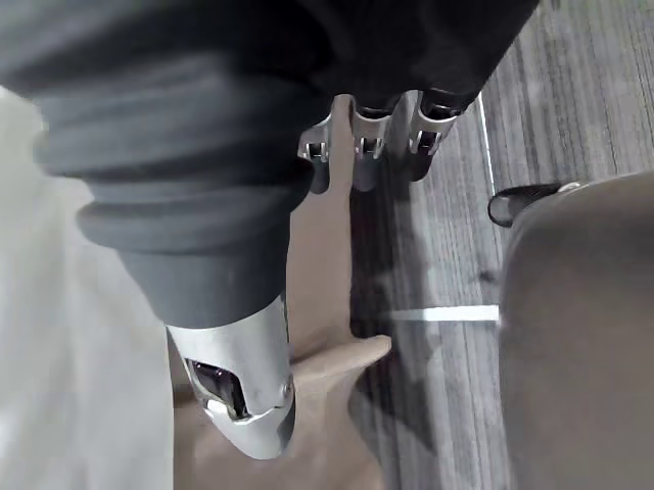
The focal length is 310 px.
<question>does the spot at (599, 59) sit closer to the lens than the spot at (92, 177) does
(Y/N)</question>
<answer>N.</answer>
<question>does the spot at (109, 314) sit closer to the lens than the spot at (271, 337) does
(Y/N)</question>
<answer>N.</answer>
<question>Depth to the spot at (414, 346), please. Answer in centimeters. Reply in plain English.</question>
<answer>62.8 centimetres or so.</answer>
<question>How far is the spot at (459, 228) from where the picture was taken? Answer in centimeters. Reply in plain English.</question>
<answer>Looks like 59.1 centimetres.</answer>
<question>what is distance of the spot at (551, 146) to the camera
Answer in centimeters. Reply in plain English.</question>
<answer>That's 52.6 centimetres.</answer>
